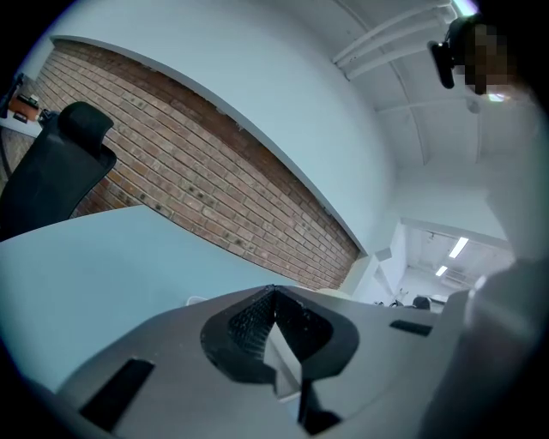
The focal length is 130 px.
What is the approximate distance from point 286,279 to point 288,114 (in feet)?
3.966

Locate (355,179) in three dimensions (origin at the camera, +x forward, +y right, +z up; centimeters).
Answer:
(109.7, 77.2, 39.6)

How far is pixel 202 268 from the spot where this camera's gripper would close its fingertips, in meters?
0.454

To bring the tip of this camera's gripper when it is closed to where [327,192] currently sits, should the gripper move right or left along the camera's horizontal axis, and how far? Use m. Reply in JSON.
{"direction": "right", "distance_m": 0.388}

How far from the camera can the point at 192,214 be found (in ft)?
2.216

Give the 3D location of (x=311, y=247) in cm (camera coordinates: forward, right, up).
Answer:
(115.3, 33.8, -24.5)

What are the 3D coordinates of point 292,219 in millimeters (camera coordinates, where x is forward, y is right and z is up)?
(1002, 140, 7)

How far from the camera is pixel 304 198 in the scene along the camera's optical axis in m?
1.023

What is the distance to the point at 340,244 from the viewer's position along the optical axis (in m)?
1.366

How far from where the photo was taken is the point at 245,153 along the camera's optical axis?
0.754 metres

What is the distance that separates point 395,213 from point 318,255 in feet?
4.623

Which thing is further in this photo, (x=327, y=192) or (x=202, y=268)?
(x=327, y=192)

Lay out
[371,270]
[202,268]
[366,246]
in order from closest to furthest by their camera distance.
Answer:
[202,268] → [366,246] → [371,270]

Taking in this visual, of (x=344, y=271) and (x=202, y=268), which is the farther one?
(x=344, y=271)

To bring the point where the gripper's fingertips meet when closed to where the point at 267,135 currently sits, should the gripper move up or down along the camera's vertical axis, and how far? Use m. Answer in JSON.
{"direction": "up", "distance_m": 0.534}

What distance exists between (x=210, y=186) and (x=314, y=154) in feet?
2.334

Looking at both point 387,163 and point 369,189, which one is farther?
point 387,163

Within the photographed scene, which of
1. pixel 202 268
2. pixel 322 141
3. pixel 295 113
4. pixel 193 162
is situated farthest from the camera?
pixel 322 141

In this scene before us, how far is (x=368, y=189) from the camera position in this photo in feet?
4.087

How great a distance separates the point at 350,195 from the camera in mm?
1085

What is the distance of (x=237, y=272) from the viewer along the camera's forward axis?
61.2 cm

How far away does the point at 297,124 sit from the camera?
28.67 inches

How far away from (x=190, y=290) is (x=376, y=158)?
203.4 centimetres

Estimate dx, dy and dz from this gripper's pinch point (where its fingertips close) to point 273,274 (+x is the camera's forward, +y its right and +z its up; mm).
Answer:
(811, -22, -349)

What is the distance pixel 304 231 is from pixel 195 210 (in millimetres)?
826

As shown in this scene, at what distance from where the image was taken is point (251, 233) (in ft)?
2.832

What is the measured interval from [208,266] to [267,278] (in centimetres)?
41.5
